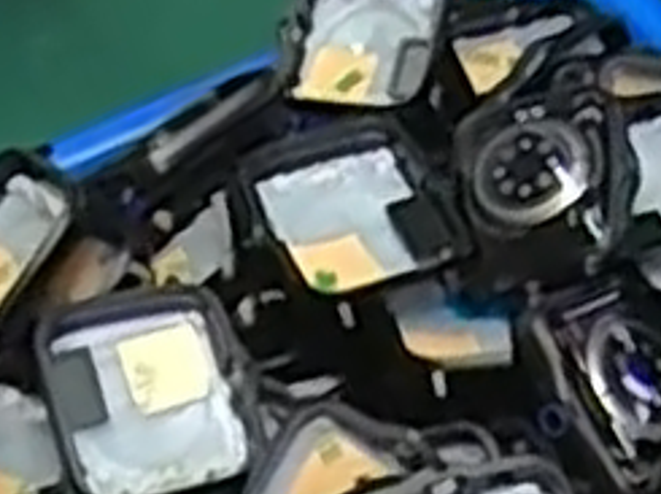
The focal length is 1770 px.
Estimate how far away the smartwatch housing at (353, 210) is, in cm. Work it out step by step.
Edges: (257, 239), (443, 176)
Physical size ≈ 3.9 cm
Apparent size = √((443 − 257)² + (239 − 176)²) = 196 px
Depth = focal length × physical size / apparent size = 1770 × 3.9 / 196 = 35.2 cm
